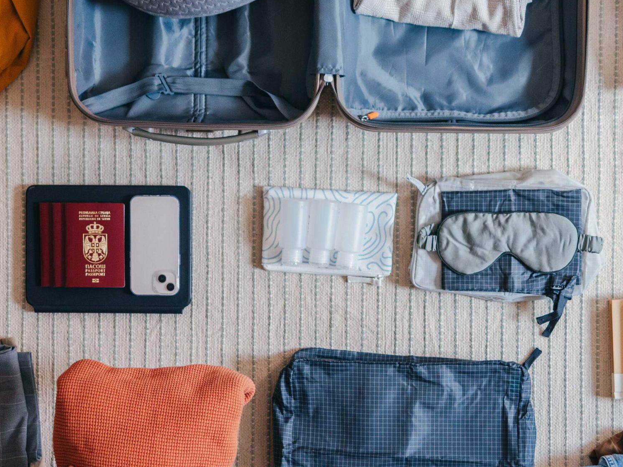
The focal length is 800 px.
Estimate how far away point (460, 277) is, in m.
1.093
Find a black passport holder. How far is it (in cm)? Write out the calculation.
Pixel: (102, 295)
Opposite edges: (24, 247), (190, 260)
Apparent span = √((190 - 24)² + (260 - 247)²) = 167 px
Physical span ≈ 23.6 cm
Depth = focal length · physical span / apparent span = 800 · 23.6 / 167 = 113.1 cm
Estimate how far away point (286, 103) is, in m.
1.072
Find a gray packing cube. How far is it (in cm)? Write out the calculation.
Pixel: (404, 445)
Opposite edges: (276, 432), (533, 456)
Apparent span = √((533 - 276)² + (456 - 432)²) = 258 px
Physical span ≈ 35.6 cm
Depth = focal length · physical span / apparent span = 800 · 35.6 / 258 = 110.4 cm
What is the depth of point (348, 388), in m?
1.102
